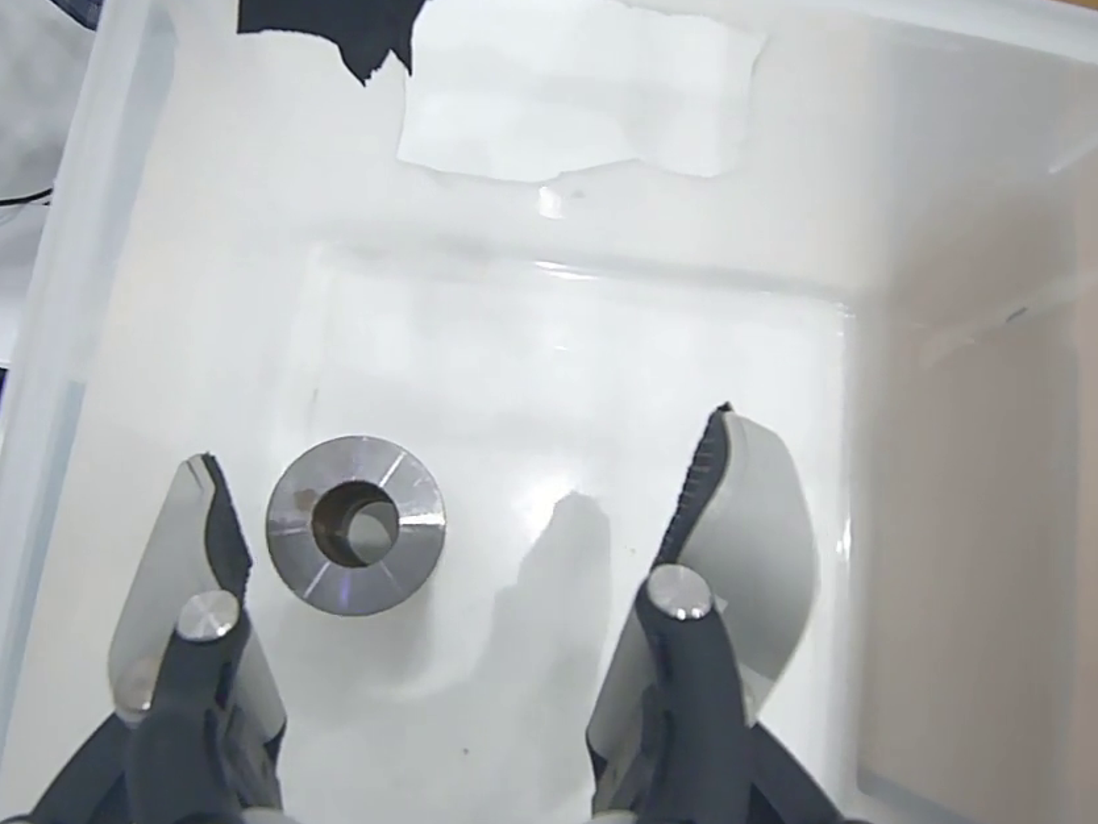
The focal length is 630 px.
What distance separates the round metal bushing @ (358,508) from the camera? A rough figure will do. Answer: 137 millimeters
Looking at the round metal bushing @ (358,508), how wide is it? A rough figure will do. Answer: 37 millimeters
